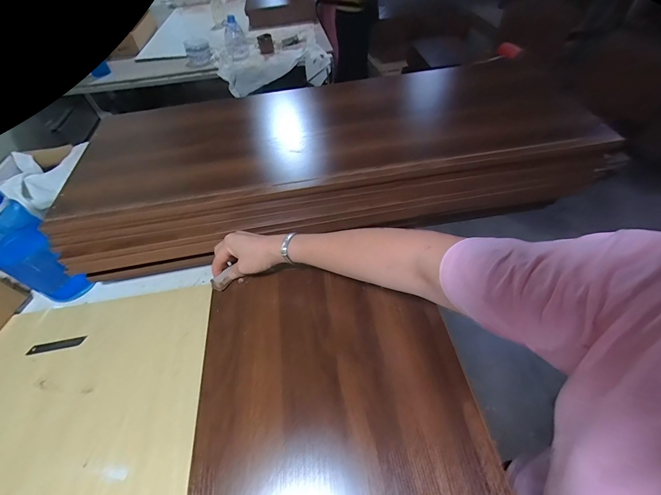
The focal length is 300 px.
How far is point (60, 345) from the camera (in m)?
0.55
